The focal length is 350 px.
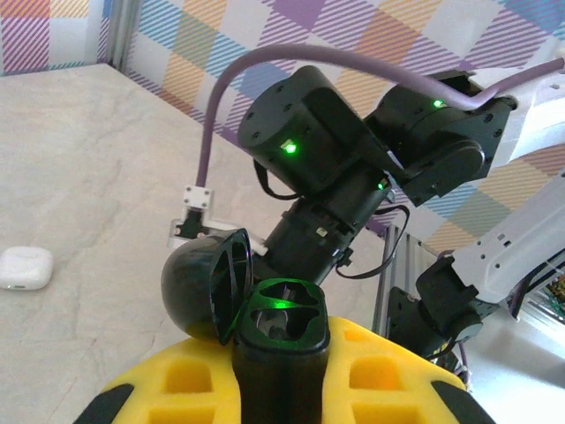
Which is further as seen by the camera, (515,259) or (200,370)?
(515,259)

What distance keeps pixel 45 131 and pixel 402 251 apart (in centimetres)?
66.1

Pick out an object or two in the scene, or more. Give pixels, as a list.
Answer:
- small glossy black charging case (281, 339)

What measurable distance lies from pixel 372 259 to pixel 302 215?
419 millimetres

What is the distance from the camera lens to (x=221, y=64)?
739mm

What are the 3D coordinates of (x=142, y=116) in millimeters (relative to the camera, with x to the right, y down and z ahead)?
(-255, -184, 653)

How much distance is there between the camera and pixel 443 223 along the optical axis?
2.424 ft

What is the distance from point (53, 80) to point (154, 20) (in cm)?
25.9

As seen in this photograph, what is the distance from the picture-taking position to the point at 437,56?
0.608 metres

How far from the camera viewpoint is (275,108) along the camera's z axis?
221 millimetres

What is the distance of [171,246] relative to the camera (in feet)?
0.846

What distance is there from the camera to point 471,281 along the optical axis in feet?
1.351

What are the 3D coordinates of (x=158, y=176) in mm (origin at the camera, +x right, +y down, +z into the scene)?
(-188, -58, 546)

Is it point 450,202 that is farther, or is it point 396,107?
point 450,202

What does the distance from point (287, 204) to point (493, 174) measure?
403mm

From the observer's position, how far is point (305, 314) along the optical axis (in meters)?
0.082

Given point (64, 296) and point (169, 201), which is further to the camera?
point (169, 201)

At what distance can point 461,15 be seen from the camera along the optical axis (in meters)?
0.570
